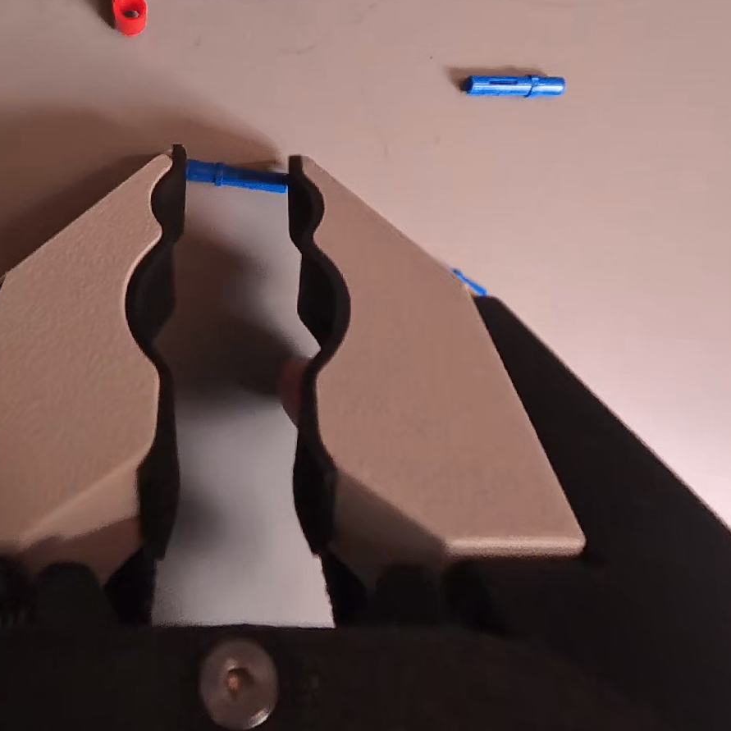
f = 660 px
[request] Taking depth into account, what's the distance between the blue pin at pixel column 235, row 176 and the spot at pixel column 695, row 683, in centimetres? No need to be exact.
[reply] About 12 centimetres.
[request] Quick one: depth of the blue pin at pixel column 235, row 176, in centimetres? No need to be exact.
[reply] About 14 centimetres.
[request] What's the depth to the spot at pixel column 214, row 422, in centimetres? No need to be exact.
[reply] About 15 centimetres.
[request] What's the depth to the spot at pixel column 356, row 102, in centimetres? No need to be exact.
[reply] About 16 centimetres.
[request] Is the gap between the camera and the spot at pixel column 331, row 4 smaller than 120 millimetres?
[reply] No.
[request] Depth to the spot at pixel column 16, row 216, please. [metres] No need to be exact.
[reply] About 0.14 metres.
